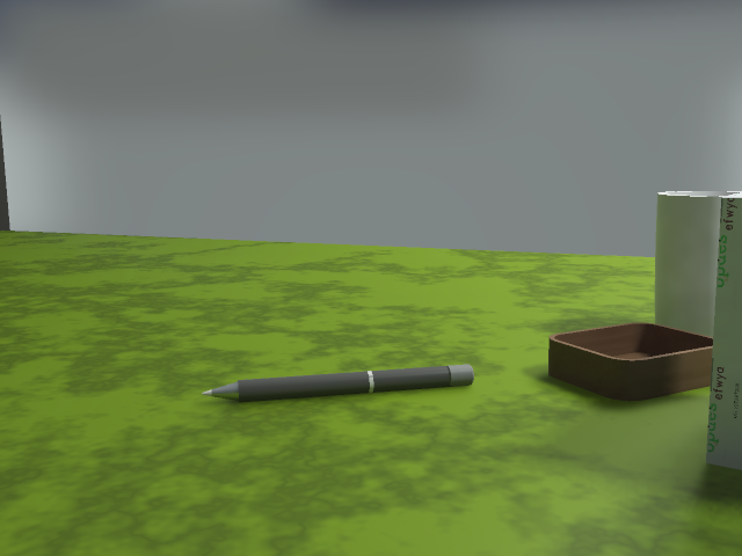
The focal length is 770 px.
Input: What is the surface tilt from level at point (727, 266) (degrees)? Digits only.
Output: 90
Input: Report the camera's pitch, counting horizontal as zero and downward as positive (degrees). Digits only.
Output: 9
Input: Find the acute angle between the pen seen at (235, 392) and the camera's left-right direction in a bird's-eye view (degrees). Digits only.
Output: 12
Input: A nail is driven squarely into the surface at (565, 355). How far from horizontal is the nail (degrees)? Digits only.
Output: 0
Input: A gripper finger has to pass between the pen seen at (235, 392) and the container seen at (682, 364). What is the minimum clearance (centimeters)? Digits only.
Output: 4.3
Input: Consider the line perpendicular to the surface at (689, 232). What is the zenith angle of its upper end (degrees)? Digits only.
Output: 90
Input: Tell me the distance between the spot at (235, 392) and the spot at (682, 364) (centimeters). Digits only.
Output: 20.4
